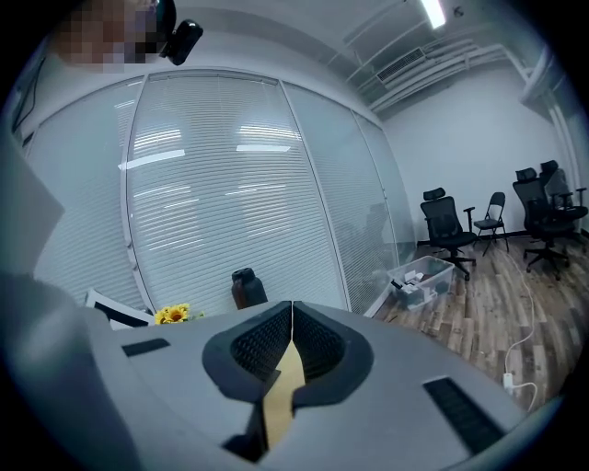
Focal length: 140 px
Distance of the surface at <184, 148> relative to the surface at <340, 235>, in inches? About 44.2 in.
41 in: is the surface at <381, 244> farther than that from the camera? yep
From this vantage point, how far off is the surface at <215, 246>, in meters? The surface at <215, 246> sits about 0.593 m away.
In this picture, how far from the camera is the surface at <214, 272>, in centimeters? Roughly 57.8 cm from the viewpoint.
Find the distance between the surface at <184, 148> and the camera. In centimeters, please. It's about 53.8 cm away.
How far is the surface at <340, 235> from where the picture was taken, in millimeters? Estimated at 1008 mm.
